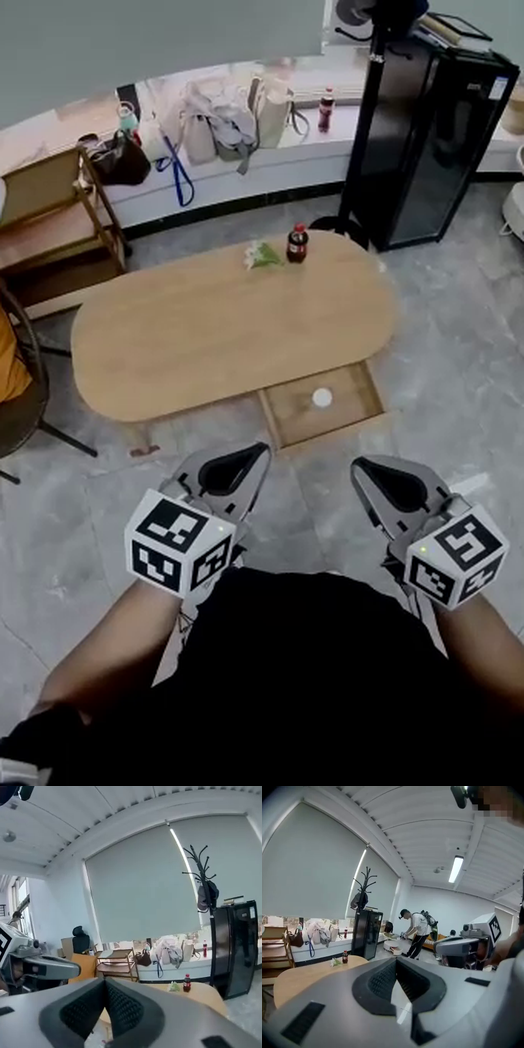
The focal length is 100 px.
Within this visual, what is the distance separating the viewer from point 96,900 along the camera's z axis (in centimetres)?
190.3

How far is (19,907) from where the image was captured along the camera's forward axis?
3.049 m

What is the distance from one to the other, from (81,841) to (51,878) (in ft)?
3.957

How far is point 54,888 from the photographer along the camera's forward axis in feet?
6.523

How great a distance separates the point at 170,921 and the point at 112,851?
1580mm

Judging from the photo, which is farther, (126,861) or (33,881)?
(33,881)

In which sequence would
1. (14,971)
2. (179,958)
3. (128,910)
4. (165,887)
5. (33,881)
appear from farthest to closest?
(33,881) → (128,910) → (165,887) → (179,958) → (14,971)

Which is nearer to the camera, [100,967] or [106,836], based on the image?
[100,967]

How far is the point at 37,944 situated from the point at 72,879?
82.93 inches

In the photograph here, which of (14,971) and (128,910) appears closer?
(14,971)

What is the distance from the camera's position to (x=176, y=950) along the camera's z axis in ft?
4.541

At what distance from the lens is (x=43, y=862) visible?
1784 millimetres

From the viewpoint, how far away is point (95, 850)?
1.744 metres

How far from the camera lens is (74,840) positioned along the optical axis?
165.7cm

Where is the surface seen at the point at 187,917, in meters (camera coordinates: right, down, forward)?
(0.835, -0.007, 1.501)

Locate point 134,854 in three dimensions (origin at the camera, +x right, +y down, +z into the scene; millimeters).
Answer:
(97, -1051, 1650)

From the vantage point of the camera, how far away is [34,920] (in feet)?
7.697

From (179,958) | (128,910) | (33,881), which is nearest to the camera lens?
(179,958)

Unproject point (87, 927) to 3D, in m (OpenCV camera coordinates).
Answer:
(-0.783, 0.186, 1.747)

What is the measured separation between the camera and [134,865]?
5.459 ft

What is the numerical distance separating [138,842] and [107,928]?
161.3cm

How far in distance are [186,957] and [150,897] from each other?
1000 mm

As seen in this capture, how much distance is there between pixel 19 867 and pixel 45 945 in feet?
6.265
